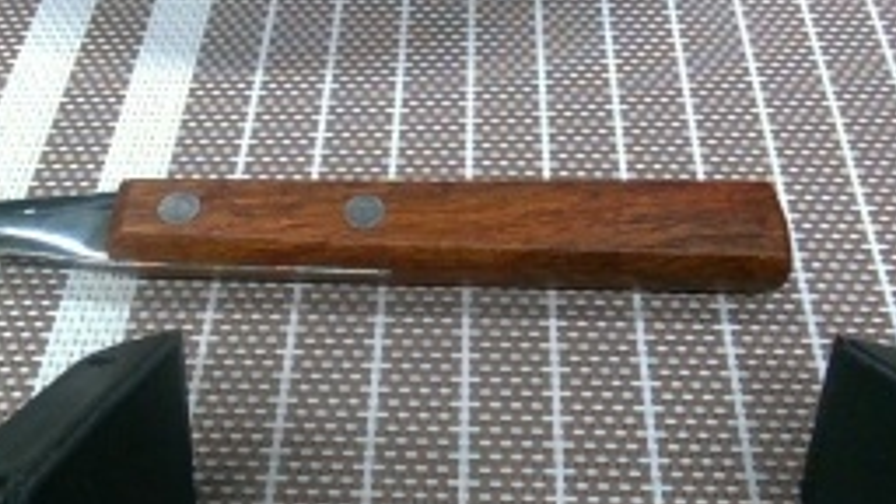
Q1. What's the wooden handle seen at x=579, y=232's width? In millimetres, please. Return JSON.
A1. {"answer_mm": 14}

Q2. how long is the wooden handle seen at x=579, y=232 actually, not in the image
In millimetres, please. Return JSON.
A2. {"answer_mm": 95}

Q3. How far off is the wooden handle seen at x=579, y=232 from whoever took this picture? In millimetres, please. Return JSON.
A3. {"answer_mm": 107}

